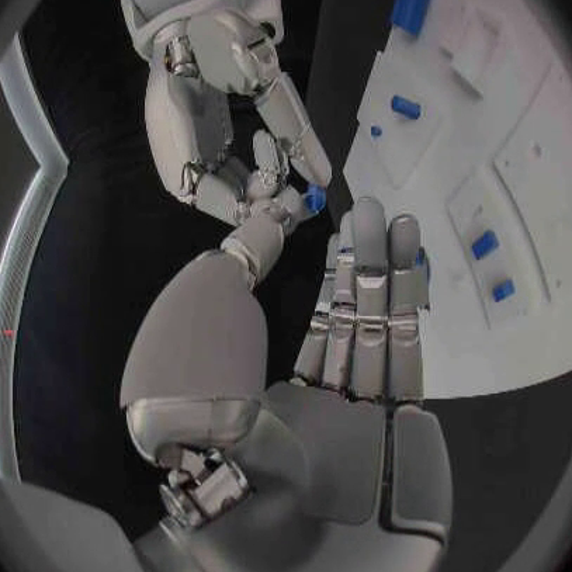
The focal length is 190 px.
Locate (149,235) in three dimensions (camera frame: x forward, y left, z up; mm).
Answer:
(662, 563, 162)

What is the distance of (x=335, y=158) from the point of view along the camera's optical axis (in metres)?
0.42

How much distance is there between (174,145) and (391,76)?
0.923 ft

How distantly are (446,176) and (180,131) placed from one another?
0.772 ft

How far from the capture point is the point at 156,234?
0.66 metres

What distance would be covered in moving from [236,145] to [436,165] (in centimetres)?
81.8

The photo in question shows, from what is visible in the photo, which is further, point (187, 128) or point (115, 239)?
point (115, 239)

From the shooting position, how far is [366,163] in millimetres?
288

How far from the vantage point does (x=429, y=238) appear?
186 mm

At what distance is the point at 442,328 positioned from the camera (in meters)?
0.18

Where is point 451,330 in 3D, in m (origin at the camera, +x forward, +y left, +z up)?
(0.165, -0.185, -0.043)

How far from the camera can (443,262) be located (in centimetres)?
17.0

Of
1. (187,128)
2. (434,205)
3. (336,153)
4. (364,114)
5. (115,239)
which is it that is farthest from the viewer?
(115,239)

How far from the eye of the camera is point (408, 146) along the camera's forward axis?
0.18m

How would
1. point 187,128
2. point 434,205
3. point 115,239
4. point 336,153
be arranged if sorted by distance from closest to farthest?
point 187,128 → point 434,205 → point 336,153 → point 115,239

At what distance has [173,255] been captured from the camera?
64.3 centimetres

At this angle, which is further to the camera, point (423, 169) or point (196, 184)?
point (423, 169)

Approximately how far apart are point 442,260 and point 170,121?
258 mm

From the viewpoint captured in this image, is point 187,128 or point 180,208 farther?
point 180,208

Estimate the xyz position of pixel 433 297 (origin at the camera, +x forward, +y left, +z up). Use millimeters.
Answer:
(190, -177, -13)

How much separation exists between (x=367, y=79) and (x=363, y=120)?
6.4 cm

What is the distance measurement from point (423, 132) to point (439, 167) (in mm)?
39

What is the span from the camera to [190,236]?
2.165 feet
